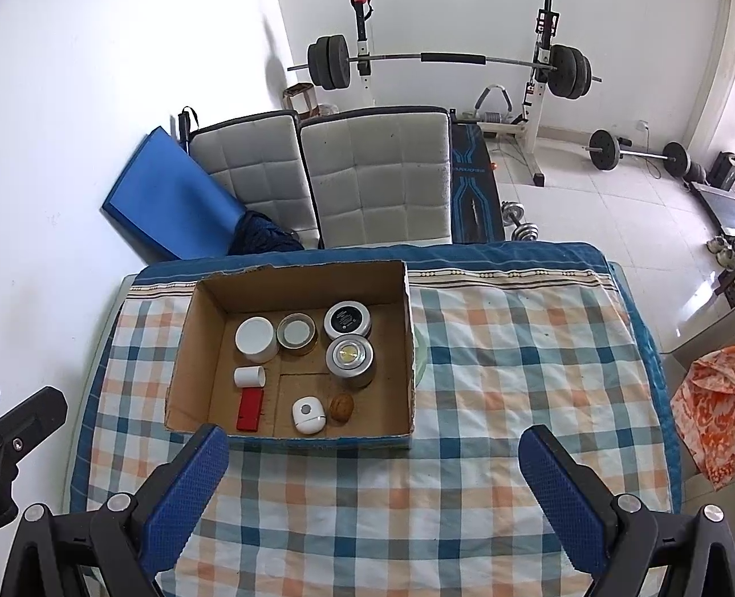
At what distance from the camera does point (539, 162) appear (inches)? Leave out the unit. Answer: 77.5
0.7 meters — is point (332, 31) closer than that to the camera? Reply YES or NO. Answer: NO
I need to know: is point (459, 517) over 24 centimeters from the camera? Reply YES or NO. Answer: YES
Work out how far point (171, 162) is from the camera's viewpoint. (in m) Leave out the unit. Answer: 0.835
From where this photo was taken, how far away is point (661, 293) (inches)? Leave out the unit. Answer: 53.6
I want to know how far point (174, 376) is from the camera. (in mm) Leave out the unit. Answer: 443
